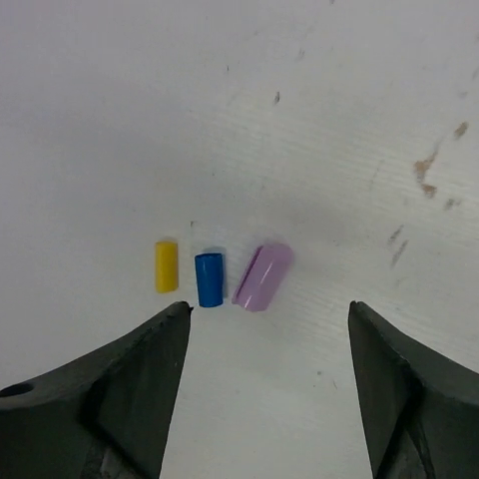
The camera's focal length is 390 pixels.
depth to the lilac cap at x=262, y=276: 22.2 centimeters
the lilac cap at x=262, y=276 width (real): 2.3 centimeters
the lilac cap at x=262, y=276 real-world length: 4.4 centimeters
